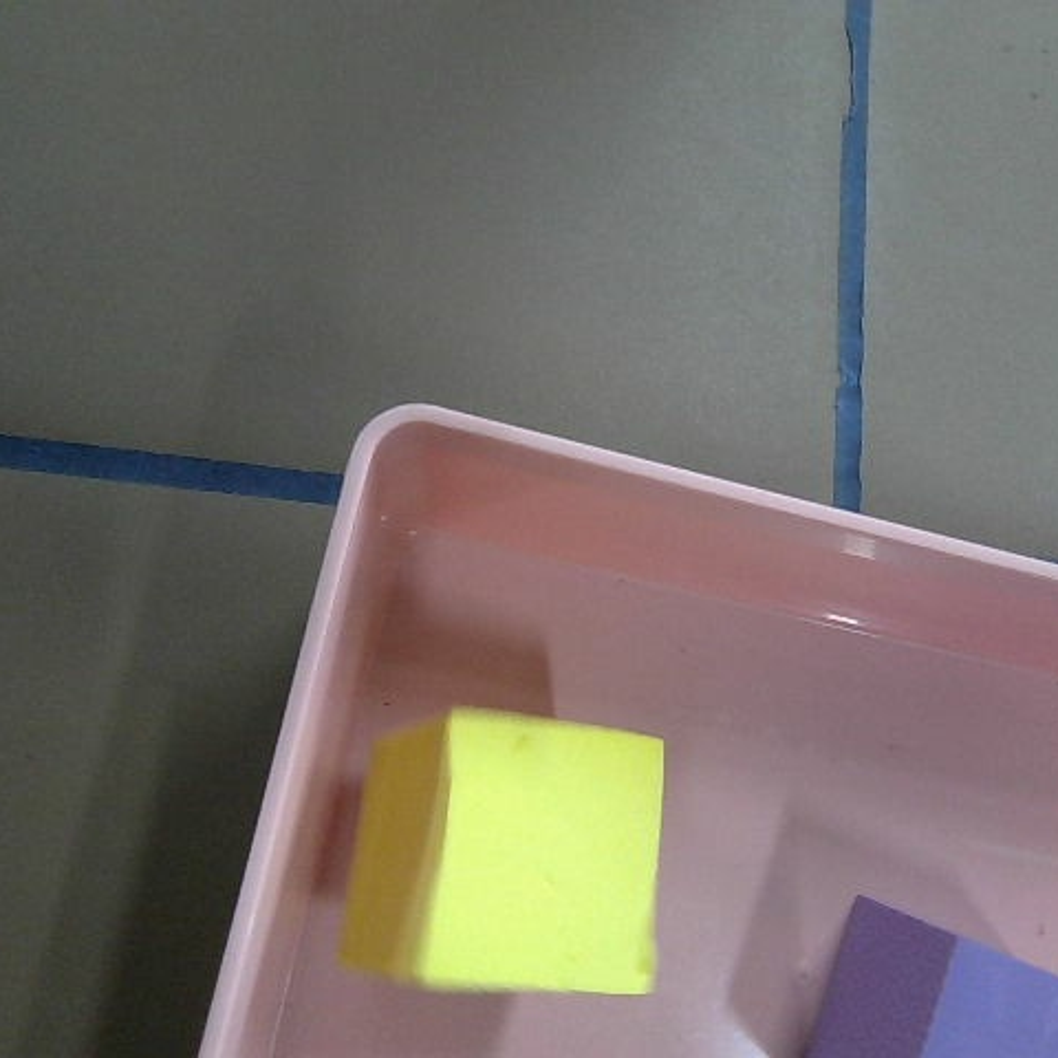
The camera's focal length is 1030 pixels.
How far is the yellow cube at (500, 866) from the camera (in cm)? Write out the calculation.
Real span ≈ 6.0 cm
Edge pixels: (495, 988), (508, 713)
Span in pixels = √((508 - 495)² + (988 - 713)²) = 275 px
Distance from the camera = focal length · real span / span in pixels = 1030 · 6.0 / 275 = 22.5 cm
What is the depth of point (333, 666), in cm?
24.3
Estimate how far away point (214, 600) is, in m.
0.31
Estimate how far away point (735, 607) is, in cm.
33.8
